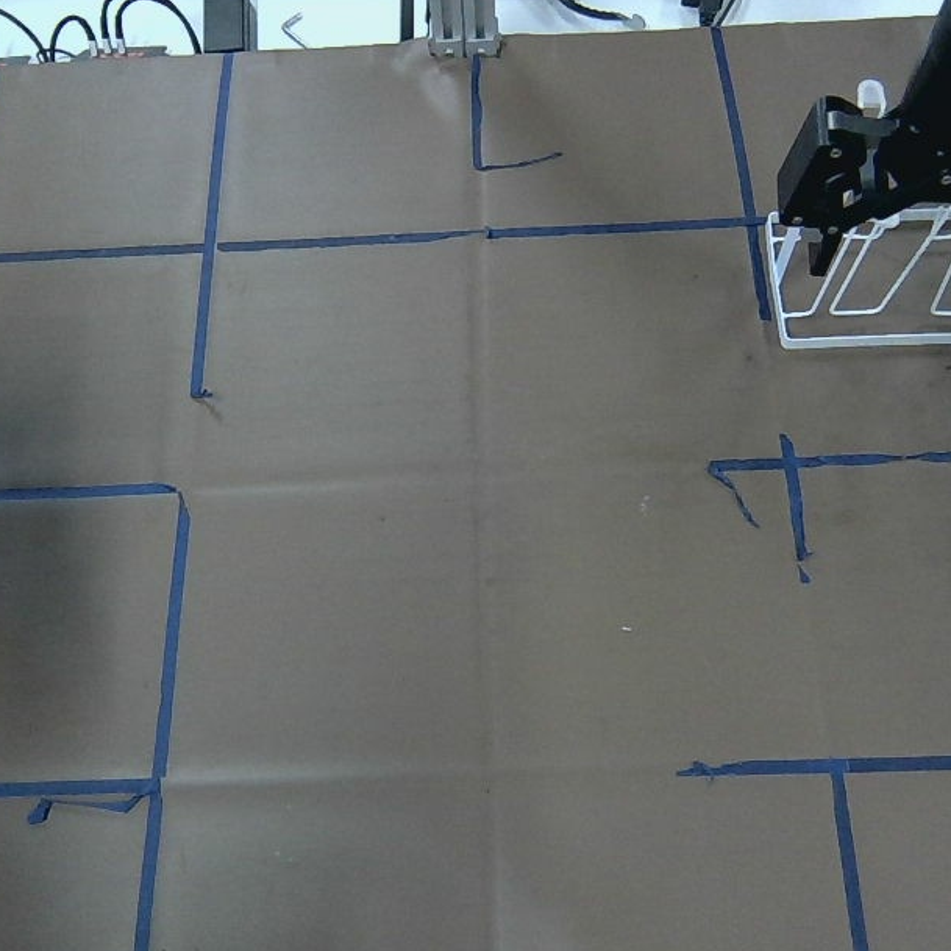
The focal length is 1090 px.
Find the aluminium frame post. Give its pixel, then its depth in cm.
(461, 19), 102.9 cm
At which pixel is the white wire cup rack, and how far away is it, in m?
(917, 278), 0.937 m
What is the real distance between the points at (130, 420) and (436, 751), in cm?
38.4
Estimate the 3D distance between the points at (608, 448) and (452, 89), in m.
0.41
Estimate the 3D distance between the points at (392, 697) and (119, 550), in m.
0.26
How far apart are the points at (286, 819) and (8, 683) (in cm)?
24.3
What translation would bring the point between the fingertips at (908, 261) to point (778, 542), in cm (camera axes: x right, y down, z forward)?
1.8, 15.7, 28.8
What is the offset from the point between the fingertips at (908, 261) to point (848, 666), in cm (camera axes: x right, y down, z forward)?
5.8, 24.6, 24.7
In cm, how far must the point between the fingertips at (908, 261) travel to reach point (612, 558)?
35.4
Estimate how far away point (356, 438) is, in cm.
90.5
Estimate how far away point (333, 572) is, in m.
0.86
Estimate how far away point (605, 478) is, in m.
0.87
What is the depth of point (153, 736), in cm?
80.9
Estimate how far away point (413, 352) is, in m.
0.94
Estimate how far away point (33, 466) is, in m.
0.91
